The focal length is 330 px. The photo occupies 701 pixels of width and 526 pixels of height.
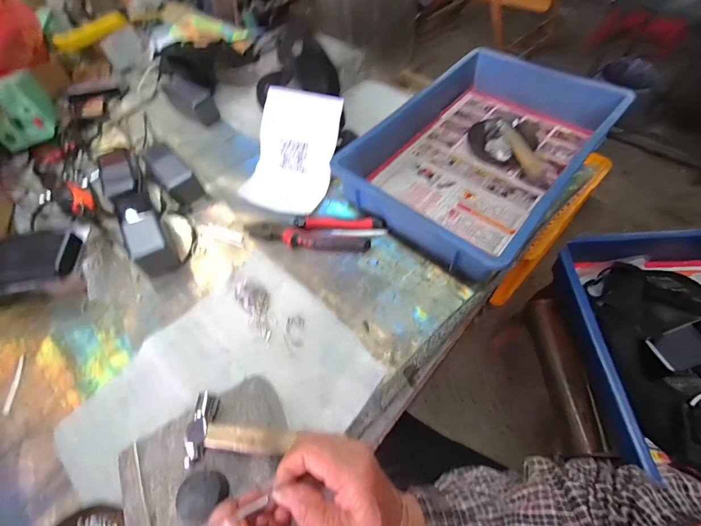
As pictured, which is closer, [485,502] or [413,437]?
[485,502]

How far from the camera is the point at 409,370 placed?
39.2 centimetres

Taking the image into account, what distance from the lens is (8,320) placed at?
47.7 centimetres

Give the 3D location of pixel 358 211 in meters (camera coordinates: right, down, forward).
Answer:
(0.012, -0.084, 0.533)

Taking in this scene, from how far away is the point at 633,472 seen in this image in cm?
27.9

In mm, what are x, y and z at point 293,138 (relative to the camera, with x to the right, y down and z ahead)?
(-100, -217, 573)

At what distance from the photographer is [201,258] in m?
0.523

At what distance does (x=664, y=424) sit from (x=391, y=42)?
1.772 m

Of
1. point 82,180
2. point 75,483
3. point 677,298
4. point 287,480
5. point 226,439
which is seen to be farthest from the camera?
point 82,180

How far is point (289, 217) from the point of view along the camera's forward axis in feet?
1.808

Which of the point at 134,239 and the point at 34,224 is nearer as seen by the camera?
the point at 134,239

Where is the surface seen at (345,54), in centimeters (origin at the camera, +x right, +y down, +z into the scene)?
(-1.2, -45.3, 71.5)

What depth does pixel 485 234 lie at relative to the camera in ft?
1.637

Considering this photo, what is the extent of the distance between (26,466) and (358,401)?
39.0cm

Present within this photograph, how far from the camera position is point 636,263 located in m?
0.569

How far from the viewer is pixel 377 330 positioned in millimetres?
435

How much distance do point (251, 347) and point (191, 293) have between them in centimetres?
13.6

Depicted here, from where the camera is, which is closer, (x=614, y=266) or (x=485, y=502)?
(x=485, y=502)

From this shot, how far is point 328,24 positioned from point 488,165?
143.2 centimetres

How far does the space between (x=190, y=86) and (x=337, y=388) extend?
2.171 feet

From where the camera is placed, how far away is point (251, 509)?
9.33 inches

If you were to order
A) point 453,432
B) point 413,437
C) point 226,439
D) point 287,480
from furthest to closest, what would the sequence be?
point 453,432, point 413,437, point 226,439, point 287,480

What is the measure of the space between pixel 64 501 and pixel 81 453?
4.7 cm
